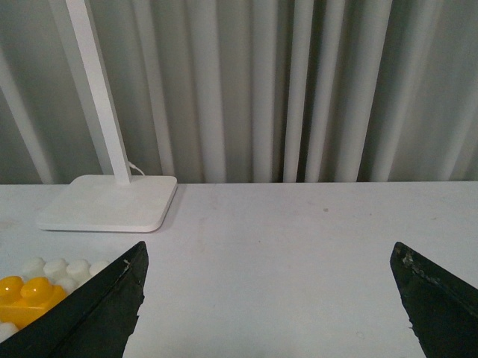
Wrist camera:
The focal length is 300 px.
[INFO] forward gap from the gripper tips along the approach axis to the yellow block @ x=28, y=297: 12cm.
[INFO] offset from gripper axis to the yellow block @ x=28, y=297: Left: 22cm and down: 18cm.
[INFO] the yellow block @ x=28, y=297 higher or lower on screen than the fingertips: Lower.
